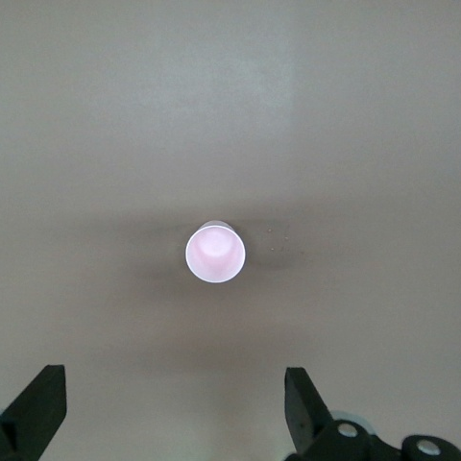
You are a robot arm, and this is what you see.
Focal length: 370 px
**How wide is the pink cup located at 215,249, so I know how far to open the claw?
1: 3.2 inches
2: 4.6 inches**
1: 3.2 inches

